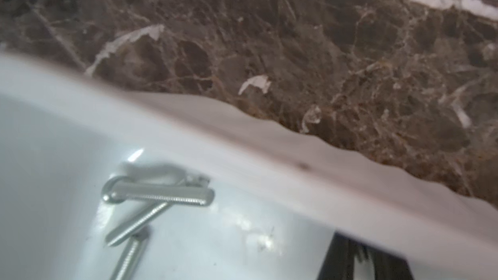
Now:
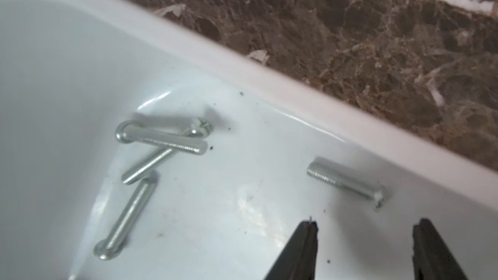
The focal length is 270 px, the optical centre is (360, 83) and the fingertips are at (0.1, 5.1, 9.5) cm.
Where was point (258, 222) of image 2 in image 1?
[274, 275]
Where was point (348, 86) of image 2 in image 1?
[364, 112]
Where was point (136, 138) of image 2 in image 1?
[126, 196]
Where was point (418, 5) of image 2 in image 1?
[438, 16]
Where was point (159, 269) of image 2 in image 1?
out of view
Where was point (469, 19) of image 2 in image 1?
[495, 30]
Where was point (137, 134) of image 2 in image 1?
[128, 191]
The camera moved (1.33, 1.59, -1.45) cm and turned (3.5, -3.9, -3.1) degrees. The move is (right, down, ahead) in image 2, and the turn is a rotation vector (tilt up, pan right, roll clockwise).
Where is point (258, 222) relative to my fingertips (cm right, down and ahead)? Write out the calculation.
In image 1: (274, 275)
Lens distortion: small
Without the rotation = (274, 275) rotated by (-3.5, 3.9, 3.1) degrees = (280, 292)
Parallax in y = 292 - 222 = 70 px
Pixels from centre = 292 - 83 = 209 px
Depth = (focal length * move down - pixels from centre * move ahead) / parallax = (270 * 1.59 - 209 * (-1.45)) / 70 = (429.3 - (-303.05)) / 70 = 732.35 / 70 = 10.5 cm
Right of the camera: about -4.0 cm
Down from the camera: about 5.0 cm
From the fingertips = (right, down, depth) - fingertips = (-4.0, 5.0, 10.5) - (0.1, 5.1, 9.5) = (-4.1, -0.1, 1.0) cm
Would closing now pinch that exact spot? maybe
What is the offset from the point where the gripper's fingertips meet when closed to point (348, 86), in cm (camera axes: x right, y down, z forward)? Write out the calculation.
In image 1: (364, 112)
Lens distortion: small
Without the rotation = (364, 112) rotated by (-3.5, 3.9, 3.1) degrees = (380, 130)
Parallax in y = 130 - 86 = 44 px
Pixels from centre = 130 - 83 = 47 px
Depth = (focal length * move down - pixels from centre * move ahead) / parallax = (270 * 1.59 - 47 * (-1.45)) / 44 = (429.3 - (-68.15)) / 44 = 497.45 / 44 = 11.3 cm
Right of the camera = (x - centre x) * depth / focal length = (348 - 360) * 11.3 / 270 = -0.5 cm
Down from the camera = (y - centre y) * depth / focal length = (86 - 83) * 11.3 / 270 = 0.1 cm
From the fingertips = (right, down, depth) - fingertips = (-0.5, 0.1, 11.3) - (0.1, 5.1, 9.5) = (-0.6, -5.0, 1.8) cm
Would closing now pinch that exact spot? no
